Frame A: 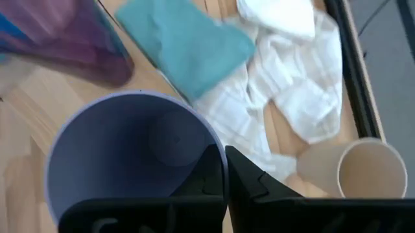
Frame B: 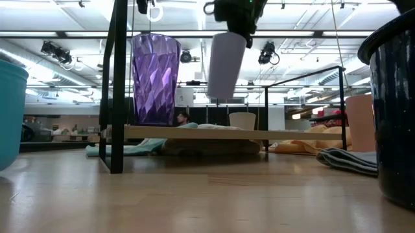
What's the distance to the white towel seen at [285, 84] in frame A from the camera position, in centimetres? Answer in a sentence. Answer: The range from the camera to the white towel seen at [285, 84] in frame A is 32.4 centimetres.
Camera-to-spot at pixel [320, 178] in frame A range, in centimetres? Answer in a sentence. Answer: The distance between the camera and the spot at pixel [320, 178] in frame A comes out to 26.2 centimetres.
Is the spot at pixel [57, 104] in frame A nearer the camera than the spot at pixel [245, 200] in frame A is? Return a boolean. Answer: False
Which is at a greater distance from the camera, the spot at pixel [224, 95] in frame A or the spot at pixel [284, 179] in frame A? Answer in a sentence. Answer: Comparing the spot at pixel [284, 179] in frame A and the spot at pixel [224, 95] in frame A, the more distant object is the spot at pixel [284, 179] in frame A.
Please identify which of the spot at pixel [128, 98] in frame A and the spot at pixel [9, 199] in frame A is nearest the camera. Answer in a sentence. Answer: Of the two, the spot at pixel [128, 98] in frame A and the spot at pixel [9, 199] in frame A, the one nearest the camera is the spot at pixel [128, 98] in frame A.
